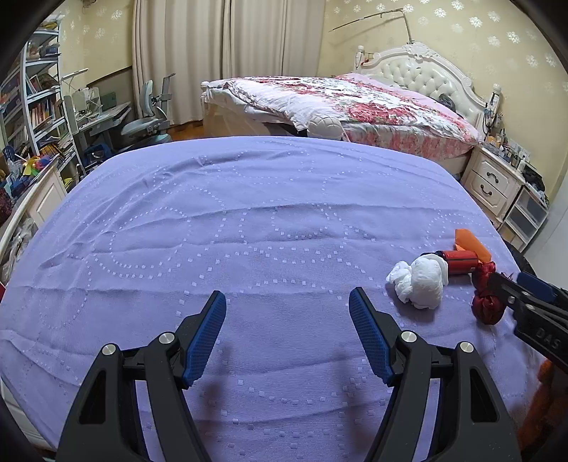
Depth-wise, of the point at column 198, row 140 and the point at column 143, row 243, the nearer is the point at column 143, row 243.
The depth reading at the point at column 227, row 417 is 91 mm.
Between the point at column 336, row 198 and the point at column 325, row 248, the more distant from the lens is the point at column 336, row 198.
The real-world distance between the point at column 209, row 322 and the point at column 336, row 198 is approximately 194 mm.
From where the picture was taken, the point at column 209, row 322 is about 91 mm away.
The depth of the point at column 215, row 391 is 102 mm.
